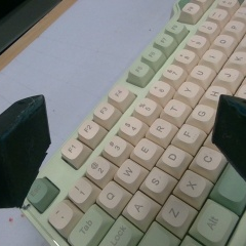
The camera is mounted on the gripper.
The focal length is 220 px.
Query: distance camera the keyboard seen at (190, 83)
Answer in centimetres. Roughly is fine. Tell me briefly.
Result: Relative to the camera, the keyboard seen at (190, 83) sits at a depth of 17 centimetres.
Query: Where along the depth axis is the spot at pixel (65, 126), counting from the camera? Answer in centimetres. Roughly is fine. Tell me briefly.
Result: The spot at pixel (65, 126) sits 24 centimetres from the camera.
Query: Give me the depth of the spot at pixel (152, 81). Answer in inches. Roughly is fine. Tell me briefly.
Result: The camera sees the spot at pixel (152, 81) at a depth of 7 inches.
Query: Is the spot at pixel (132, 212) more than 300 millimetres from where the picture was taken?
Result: no
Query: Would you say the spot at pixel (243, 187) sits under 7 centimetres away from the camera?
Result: no
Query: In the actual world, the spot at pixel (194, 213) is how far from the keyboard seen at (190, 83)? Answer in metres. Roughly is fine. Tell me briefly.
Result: Between the spot at pixel (194, 213) and the keyboard seen at (190, 83), the distance is 0.09 metres.
